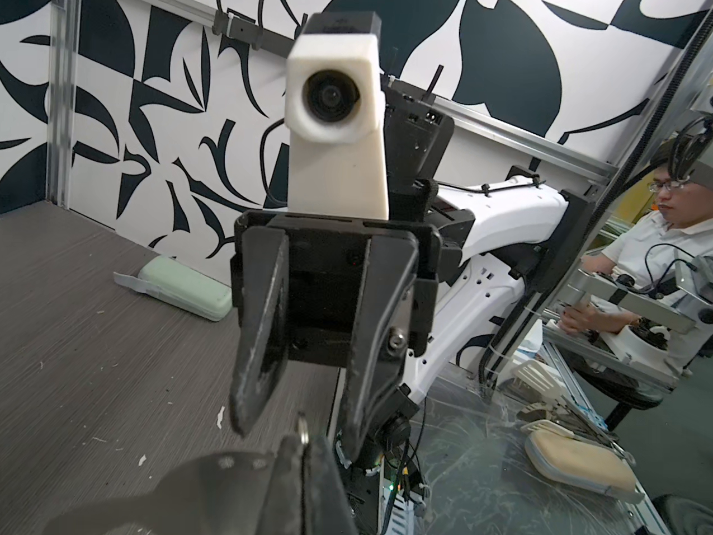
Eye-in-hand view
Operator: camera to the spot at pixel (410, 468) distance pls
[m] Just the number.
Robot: 0.581
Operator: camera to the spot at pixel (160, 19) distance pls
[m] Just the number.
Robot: 0.634
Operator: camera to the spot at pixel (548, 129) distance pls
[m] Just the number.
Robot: 0.668
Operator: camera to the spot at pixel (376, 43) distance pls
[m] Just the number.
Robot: 0.134
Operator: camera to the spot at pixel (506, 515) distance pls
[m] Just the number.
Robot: 0.596
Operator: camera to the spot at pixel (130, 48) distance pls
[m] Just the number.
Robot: 0.658
